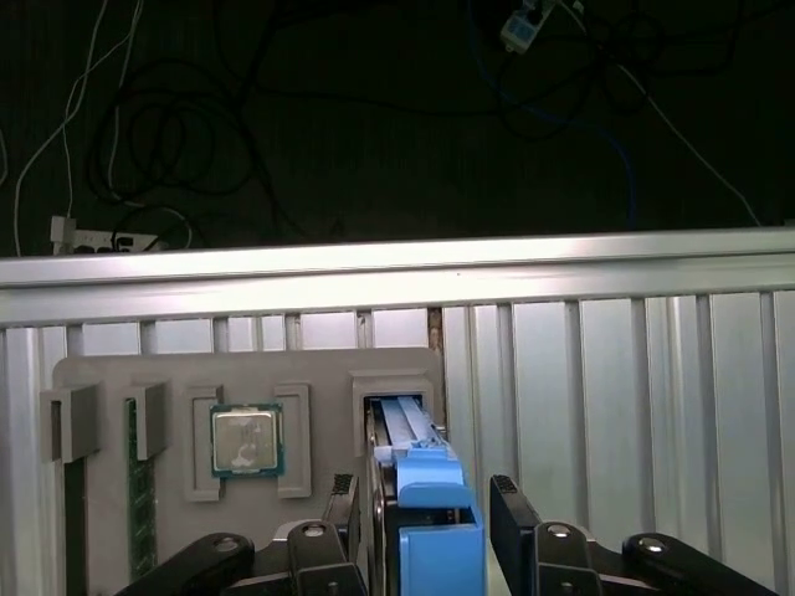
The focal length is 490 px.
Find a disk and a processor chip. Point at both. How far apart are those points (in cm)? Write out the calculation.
Disk: pixel (439, 534), depth ≈ 11.8 cm
Processor chip: pixel (247, 441), depth ≈ 25.1 cm
Difference in the image plane ≈ 8.8 cm
Depth difference = 25.1 − 11.8 = 13.3 cm
Straight-line distance = √(difference in the image plane² + depth difference²) = √(8.8² + 13.3²) = 15.9 cm
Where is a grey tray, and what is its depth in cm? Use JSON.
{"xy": [249, 373], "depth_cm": 26.3}
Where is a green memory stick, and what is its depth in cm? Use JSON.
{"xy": [139, 497], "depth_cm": 24.4}
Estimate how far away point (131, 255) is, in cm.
26.9
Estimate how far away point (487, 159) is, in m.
1.117
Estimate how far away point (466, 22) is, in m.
1.111
